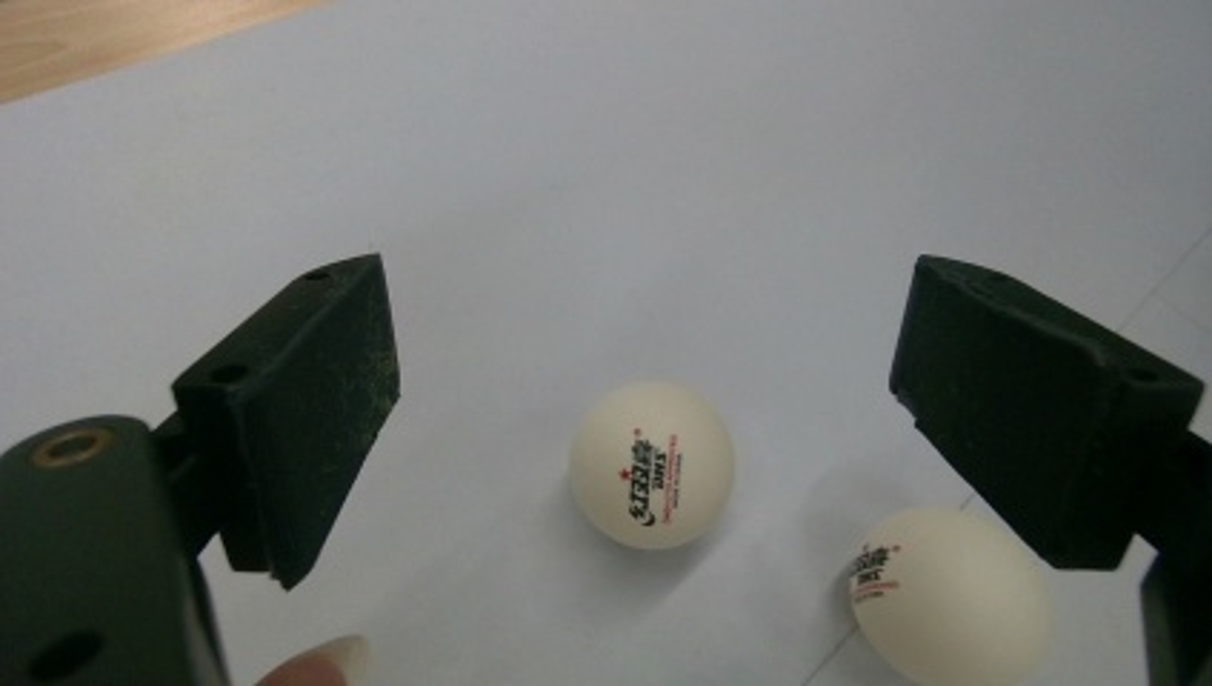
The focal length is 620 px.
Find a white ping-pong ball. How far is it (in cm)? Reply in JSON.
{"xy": [650, 464], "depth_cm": 13.2}
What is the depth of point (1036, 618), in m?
0.128
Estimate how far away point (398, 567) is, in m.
0.152
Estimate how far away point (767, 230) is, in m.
0.221
